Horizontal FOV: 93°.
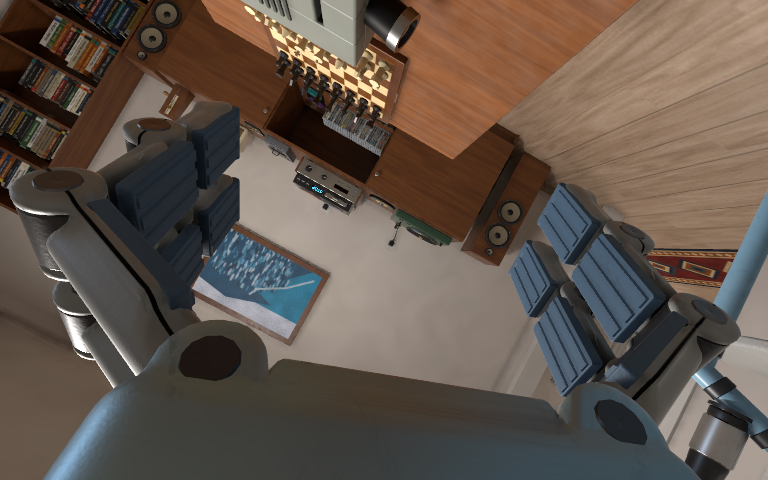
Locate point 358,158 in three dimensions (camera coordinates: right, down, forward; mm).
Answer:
(-188, -600, 2700)

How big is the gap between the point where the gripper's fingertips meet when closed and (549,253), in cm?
6.7

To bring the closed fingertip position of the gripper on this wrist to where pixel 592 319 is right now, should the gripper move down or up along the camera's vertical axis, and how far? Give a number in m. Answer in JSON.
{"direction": "down", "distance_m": 0.043}

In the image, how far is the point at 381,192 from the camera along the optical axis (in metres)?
2.245

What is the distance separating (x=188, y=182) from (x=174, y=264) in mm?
23

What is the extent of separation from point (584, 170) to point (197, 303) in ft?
9.063

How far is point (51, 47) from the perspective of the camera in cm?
234.2

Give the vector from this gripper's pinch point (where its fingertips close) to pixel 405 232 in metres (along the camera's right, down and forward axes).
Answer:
(0.157, -0.040, 2.582)

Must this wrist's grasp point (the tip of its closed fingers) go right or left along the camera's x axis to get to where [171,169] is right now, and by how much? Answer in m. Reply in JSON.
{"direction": "left", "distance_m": 0.056}

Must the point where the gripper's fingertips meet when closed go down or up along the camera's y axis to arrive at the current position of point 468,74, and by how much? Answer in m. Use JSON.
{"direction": "up", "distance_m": 0.281}

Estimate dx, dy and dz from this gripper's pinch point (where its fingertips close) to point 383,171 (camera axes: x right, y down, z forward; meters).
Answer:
(-0.006, -0.403, 2.099)

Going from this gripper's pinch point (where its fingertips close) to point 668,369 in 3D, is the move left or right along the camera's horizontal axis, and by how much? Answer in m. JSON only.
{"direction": "right", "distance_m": 0.053}

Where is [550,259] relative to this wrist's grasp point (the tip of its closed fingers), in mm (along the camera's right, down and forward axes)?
(63, 24, -2)

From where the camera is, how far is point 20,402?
1916mm

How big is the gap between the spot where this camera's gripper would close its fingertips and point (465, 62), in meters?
0.579

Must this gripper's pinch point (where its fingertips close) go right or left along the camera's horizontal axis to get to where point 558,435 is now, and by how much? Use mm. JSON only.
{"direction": "right", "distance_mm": 21}

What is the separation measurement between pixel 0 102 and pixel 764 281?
4.075 m

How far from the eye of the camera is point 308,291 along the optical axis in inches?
103.99

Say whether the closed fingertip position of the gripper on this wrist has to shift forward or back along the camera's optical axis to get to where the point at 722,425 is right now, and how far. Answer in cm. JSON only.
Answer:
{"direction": "forward", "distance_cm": 34.7}

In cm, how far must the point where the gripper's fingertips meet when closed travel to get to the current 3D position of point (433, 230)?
222.4
